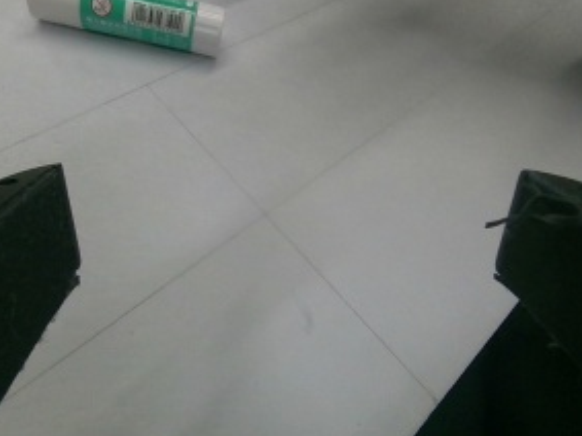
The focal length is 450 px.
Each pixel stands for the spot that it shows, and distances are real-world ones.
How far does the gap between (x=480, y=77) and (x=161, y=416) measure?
275mm

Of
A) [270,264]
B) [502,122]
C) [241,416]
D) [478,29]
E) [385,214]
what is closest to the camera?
[241,416]

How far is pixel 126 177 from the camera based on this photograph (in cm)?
19.6

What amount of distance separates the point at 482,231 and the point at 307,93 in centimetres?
11.8

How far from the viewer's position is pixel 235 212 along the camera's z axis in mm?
202

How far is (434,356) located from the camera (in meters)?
0.196

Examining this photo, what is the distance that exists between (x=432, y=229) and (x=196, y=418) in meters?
0.143

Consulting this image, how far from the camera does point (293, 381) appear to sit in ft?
0.568

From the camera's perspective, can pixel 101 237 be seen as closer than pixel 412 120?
Yes

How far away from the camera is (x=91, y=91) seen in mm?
213

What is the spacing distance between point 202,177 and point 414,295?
111mm

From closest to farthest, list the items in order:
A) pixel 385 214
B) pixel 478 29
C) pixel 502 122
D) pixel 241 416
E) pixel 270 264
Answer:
pixel 241 416
pixel 270 264
pixel 385 214
pixel 502 122
pixel 478 29

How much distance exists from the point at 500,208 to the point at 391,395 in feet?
0.408

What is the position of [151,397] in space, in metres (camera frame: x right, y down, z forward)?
(-0.051, 0.065, 0.156)

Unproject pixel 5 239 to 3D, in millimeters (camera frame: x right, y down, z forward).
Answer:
(-45, 3, 66)

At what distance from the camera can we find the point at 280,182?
0.217 meters

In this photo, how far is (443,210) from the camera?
23.7 centimetres

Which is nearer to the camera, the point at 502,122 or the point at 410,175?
the point at 410,175

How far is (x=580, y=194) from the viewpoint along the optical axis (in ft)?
0.266

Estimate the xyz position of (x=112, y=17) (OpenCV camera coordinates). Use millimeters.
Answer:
(-89, -100, 216)

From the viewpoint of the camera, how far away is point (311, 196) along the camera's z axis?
0.716 feet

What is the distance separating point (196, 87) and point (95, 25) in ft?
0.190

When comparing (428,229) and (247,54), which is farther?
(247,54)
